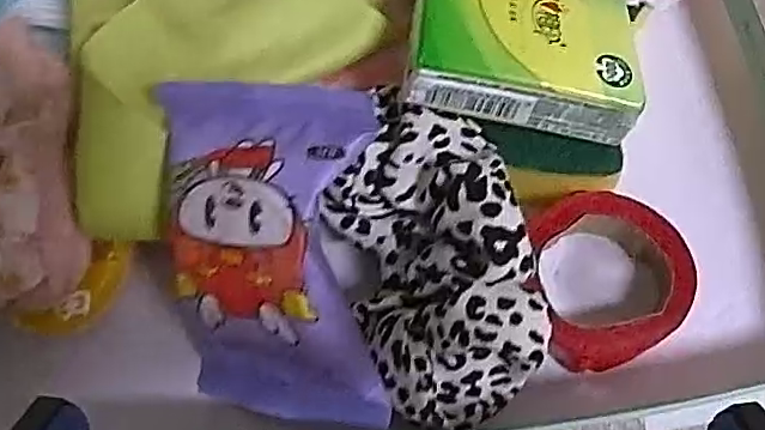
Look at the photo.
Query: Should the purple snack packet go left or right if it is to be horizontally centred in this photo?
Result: right
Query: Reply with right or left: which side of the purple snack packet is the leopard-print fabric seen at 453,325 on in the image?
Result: right
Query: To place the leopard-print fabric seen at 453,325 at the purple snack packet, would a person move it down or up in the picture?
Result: up
